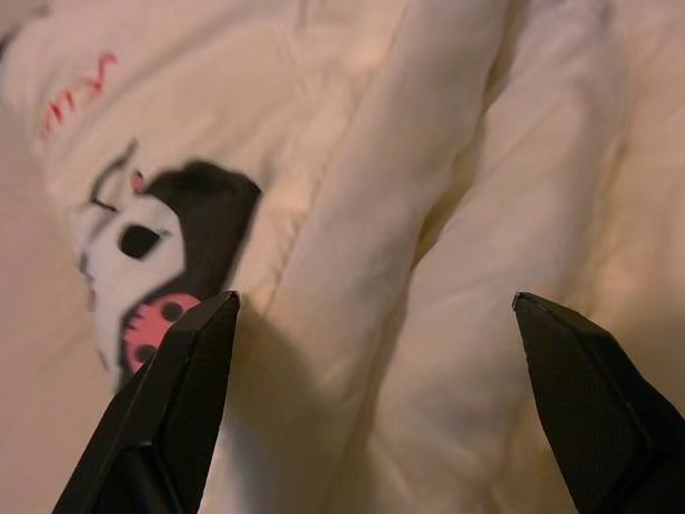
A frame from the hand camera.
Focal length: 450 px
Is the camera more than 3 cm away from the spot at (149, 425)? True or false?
True

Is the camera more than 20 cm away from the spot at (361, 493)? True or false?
False

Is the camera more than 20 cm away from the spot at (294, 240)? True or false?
False

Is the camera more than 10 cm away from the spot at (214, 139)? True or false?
True

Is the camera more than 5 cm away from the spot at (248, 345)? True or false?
True

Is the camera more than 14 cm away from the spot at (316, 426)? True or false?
False

